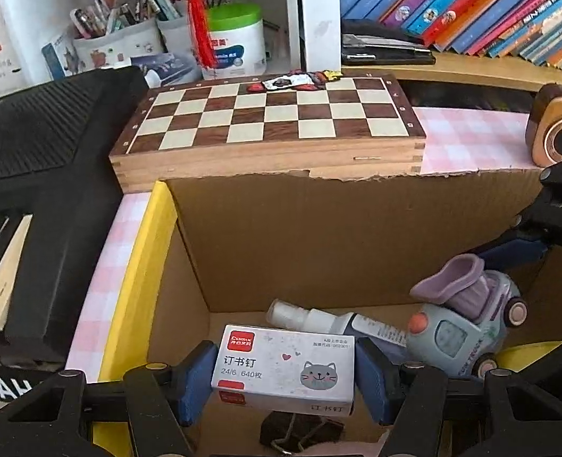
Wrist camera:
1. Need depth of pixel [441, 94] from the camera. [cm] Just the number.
46.7
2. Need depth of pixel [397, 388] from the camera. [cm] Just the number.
9.6
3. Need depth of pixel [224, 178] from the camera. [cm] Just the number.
18.4
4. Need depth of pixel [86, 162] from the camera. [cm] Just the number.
34.6
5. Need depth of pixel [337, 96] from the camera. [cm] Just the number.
37.7
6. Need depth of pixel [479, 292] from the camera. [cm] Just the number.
15.9
